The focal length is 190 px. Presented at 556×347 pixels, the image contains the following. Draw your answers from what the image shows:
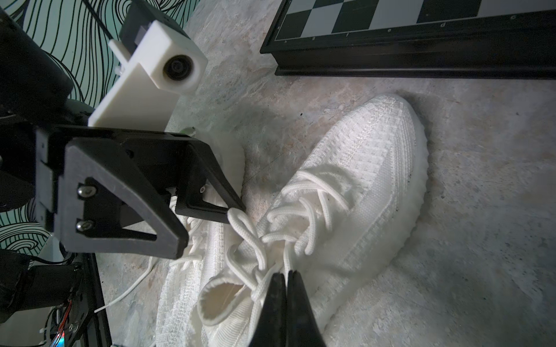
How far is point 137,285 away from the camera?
287mm

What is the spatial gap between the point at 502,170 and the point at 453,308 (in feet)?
0.293

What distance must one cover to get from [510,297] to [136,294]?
0.394 metres

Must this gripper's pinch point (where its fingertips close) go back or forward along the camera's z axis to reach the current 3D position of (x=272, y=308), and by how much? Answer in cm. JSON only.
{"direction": "back", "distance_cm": 2.5}

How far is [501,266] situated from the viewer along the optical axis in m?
0.116

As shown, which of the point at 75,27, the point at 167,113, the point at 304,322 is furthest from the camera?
the point at 75,27

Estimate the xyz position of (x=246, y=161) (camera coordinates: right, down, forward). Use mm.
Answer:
(-48, -12, 254)

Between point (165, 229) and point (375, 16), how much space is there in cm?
22.2

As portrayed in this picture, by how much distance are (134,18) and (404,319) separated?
25.5 centimetres

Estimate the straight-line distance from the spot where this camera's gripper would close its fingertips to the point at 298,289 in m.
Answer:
0.017

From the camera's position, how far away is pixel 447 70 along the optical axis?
6.20 inches

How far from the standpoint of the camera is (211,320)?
0.119 metres

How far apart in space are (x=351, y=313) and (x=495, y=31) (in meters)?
0.202

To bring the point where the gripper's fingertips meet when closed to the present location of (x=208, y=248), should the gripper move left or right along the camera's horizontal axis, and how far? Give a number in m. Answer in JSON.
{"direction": "left", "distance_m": 0.071}

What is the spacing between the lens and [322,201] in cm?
13.4

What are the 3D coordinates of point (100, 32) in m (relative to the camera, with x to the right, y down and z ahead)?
(-0.450, -0.318, 0.477)

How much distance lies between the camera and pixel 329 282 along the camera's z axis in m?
0.127

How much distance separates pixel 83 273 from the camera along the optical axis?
356mm

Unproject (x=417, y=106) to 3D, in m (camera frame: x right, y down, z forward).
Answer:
(0.113, -0.051, 0.165)

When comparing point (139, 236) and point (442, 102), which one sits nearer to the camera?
point (139, 236)

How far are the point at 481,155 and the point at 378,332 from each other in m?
0.135

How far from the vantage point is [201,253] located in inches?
7.58

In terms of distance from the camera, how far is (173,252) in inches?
4.28

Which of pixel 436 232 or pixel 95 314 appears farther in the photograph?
pixel 95 314

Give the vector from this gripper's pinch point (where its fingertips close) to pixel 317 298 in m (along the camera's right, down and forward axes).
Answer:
(0.022, 0.027, 0.033)

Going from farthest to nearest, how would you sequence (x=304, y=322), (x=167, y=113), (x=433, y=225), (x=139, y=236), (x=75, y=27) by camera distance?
(x=75, y=27), (x=167, y=113), (x=433, y=225), (x=139, y=236), (x=304, y=322)

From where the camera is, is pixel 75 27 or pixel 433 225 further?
pixel 75 27
